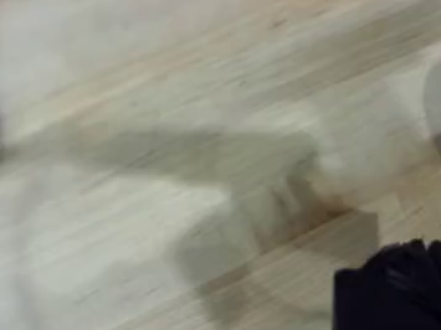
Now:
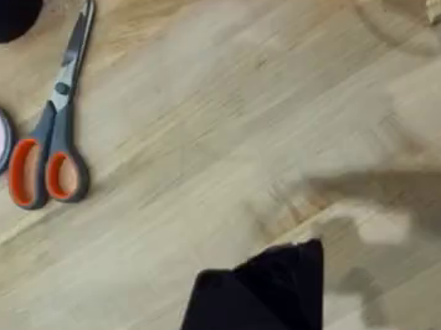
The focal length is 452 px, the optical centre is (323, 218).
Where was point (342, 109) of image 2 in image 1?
[370, 102]
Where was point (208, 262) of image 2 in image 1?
[181, 273]
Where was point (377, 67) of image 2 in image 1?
[413, 60]
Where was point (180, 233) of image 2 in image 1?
[143, 232]
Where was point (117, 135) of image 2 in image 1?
[51, 78]
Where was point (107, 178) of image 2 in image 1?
[28, 139]
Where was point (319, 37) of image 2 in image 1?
[354, 8]
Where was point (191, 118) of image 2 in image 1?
[174, 75]
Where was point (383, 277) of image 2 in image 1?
hidden
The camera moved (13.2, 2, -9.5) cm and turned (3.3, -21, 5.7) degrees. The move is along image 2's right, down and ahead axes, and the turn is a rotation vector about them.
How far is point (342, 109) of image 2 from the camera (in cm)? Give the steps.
Match in image 1: (370, 102)
Lens distortion: small
Without the rotation = (370, 102) rotated by (-3.3, 21, -5.7) degrees = (538, 105)
Parallax in x = 538 - 342 = 196 px
Pixels from centre = 538 - 323 = 215 px
Depth = (focal length × move right - pixels from centre × move ahead) / parallax = (452 × 13.2 - 215 × (-9.5)) / 196 = (5966.4 - (-2042.5)) / 196 = 8008.9 / 196 = 40.9 cm
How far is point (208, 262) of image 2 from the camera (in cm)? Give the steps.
Match in image 1: (181, 273)
Lens distortion: small
Without the rotation = (181, 273) rotated by (-3.3, 21, -5.7) degrees = (358, 302)
Parallax in x = 358 - 208 = 150 px
Pixels from centre = 358 - 323 = 35 px
Depth = (focal length × move right - pixels from centre × move ahead) / parallax = (452 × 13.2 - 35 × (-9.5)) / 150 = (5966.4 - (-332.5)) / 150 = 6298.9 / 150 = 42.0 cm
